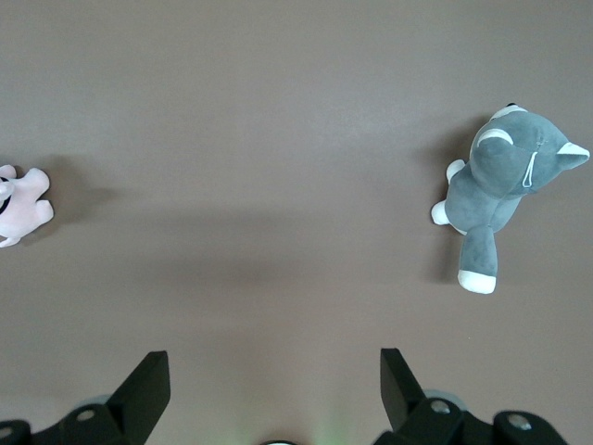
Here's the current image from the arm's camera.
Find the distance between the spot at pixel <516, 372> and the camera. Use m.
Approx. 0.659m.
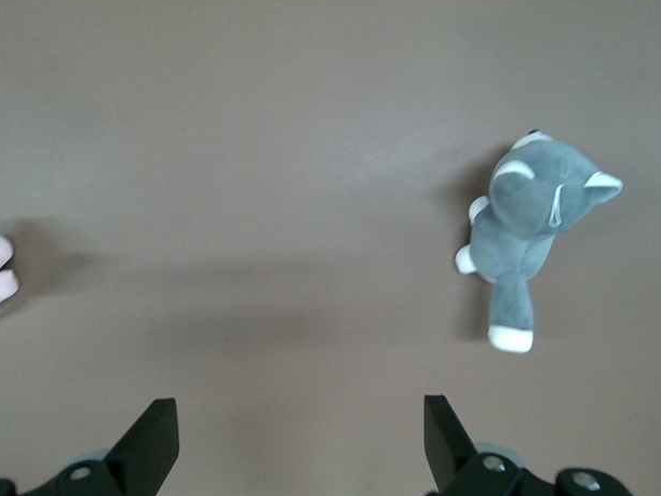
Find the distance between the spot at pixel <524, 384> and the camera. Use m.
Approx. 0.636m.
